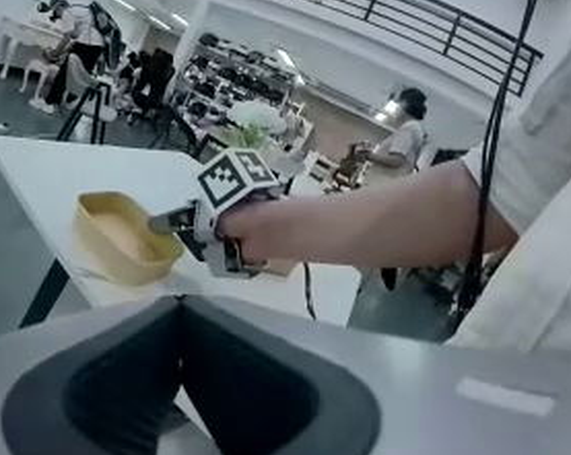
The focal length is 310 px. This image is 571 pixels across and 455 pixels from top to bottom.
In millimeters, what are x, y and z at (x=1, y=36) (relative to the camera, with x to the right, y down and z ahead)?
(-3215, -2136, 2125)

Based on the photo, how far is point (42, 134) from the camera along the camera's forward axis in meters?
1.938

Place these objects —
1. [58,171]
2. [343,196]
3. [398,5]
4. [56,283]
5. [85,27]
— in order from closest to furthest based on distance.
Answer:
[343,196], [58,171], [56,283], [85,27], [398,5]

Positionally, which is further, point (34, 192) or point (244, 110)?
point (244, 110)

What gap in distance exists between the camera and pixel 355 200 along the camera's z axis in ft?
1.111

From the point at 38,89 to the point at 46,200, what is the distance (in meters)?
3.235

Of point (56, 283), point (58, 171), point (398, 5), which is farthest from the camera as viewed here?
point (398, 5)

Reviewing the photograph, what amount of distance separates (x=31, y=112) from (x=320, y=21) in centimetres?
394.4

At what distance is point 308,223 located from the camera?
0.349 metres

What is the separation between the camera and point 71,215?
1.345 feet

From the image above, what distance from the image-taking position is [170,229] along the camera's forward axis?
1.394ft

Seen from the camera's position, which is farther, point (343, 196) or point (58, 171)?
point (58, 171)

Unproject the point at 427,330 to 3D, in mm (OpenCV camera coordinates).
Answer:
(1340, 978, 3041)

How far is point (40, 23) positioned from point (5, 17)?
0.457 metres

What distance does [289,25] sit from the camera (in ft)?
13.190

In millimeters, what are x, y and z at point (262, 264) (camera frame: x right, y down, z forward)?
(-29, 49, 421)

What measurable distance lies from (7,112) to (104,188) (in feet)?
8.207

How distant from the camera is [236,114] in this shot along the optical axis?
77.9 centimetres

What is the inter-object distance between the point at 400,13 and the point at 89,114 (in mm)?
4343

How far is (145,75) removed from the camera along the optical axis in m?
3.337

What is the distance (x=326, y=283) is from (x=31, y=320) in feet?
2.375

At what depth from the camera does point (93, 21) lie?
2.139 m

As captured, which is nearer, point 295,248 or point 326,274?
point 295,248
